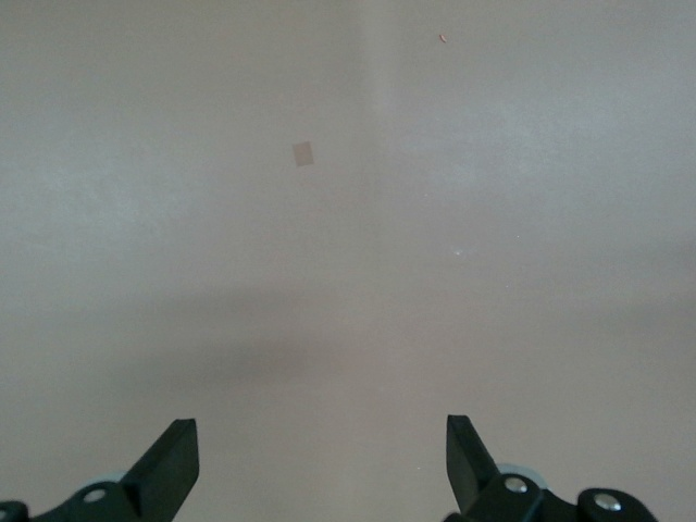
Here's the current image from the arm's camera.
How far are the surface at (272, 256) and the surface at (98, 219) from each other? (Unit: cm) ~24.7 centimeters
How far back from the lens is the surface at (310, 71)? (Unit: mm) About 544 millimeters from the camera.
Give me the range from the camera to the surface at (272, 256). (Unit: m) It's roughly 0.578 meters from the lens.
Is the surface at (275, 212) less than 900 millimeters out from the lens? Yes.
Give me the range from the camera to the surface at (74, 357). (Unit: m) The depth is 0.607 meters.
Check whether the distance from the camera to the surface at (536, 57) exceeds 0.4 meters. Yes.
